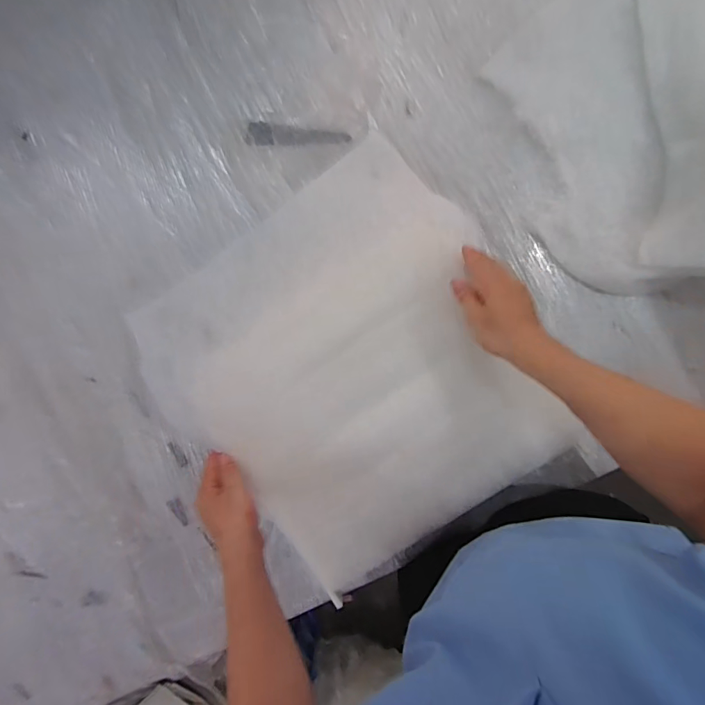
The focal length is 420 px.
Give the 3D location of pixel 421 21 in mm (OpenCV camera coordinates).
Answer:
(100, -481, 607)

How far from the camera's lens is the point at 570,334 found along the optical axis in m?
0.659

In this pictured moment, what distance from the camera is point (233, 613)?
0.456 metres

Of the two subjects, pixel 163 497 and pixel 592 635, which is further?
pixel 163 497

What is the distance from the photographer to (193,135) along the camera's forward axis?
0.633 metres

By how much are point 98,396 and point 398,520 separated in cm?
52.2

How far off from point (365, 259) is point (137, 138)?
15.99 inches

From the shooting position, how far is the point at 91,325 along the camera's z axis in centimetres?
67.3

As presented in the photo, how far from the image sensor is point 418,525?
24.86 inches

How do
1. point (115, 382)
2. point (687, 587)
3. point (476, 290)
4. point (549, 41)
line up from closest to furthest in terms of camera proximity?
point (687, 587) → point (476, 290) → point (549, 41) → point (115, 382)

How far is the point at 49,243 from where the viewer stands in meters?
0.655

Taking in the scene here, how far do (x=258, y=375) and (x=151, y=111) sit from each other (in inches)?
17.05

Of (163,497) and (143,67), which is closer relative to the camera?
(143,67)

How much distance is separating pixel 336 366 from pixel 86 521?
1.749ft

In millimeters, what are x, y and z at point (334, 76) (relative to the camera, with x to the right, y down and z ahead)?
(-27, -403, 610)

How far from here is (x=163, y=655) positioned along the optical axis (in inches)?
30.10

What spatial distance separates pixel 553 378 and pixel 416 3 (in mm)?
567

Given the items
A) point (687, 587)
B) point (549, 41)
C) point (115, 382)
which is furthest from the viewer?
point (115, 382)

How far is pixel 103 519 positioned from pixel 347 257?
1.955 ft

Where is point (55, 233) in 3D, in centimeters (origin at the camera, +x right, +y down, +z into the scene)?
(-46.5, -18.6, 65.3)

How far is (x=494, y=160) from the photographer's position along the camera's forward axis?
0.633 metres

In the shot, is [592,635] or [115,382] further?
[115,382]

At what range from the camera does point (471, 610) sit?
0.360 m
